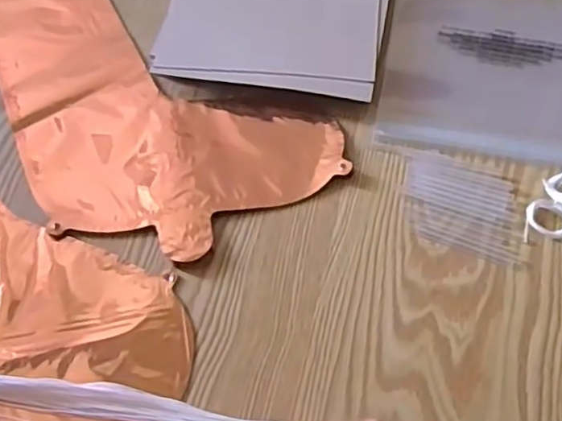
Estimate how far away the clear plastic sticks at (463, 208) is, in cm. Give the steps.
Opposite edges: (403, 189), (522, 224)
True size ≈ 9.6 cm
Size in the image = √((522 - 403)² + (224 - 189)²) = 124 px
Focal length ≈ 630 px
Distance from the camera = focal length × true size / size in the image = 630 × 9.6 / 124 = 48.8 cm
